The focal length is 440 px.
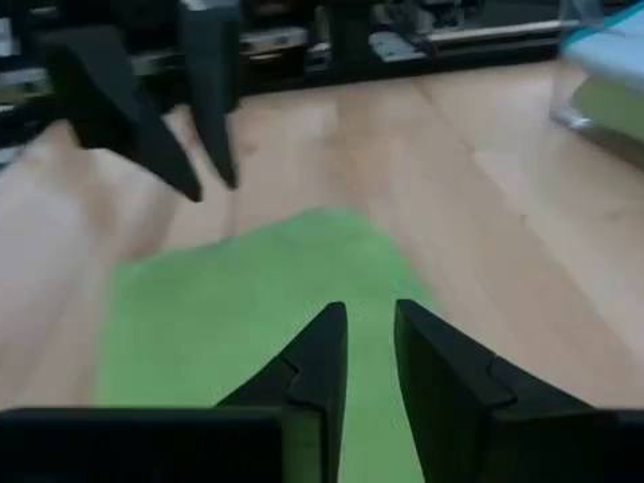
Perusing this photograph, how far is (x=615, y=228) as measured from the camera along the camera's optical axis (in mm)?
260

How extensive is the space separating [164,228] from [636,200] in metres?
0.317

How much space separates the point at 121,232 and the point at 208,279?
0.093m

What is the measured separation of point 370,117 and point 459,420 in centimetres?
39.5

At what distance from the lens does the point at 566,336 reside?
0.657ft

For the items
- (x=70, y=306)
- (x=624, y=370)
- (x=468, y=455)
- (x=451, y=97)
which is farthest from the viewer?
(x=451, y=97)

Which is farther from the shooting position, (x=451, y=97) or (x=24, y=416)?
(x=451, y=97)

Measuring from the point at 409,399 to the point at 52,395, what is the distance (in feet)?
0.601

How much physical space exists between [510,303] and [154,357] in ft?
0.589

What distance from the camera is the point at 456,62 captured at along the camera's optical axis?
0.515 meters

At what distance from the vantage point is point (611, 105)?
32.1 centimetres

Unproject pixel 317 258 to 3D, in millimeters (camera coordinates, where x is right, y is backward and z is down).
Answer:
(-3, -264, 10)

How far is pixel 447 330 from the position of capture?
8.6cm

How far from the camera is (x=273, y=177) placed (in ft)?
1.144

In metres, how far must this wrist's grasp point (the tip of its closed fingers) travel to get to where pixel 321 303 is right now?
0.124

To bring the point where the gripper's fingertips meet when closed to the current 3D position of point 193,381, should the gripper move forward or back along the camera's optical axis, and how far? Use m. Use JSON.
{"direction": "forward", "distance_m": 0.090}

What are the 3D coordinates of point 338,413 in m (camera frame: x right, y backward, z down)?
(0.003, -0.077, 0.031)

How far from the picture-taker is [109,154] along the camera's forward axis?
418mm

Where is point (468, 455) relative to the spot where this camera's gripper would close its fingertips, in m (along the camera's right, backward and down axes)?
(0.010, 0.046, 0.012)

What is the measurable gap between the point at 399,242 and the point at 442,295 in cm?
5.2

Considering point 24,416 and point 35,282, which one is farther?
point 35,282

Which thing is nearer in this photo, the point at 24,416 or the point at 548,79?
the point at 24,416

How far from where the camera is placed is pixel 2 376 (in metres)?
0.212

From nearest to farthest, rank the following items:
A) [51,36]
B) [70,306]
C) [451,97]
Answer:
[51,36] < [70,306] < [451,97]

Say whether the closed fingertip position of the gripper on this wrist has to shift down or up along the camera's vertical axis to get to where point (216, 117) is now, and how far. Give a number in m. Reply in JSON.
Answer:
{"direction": "up", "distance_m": 0.071}

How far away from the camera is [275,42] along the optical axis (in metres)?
0.237

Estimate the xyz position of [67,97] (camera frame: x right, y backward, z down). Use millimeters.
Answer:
(-102, -176, -58)
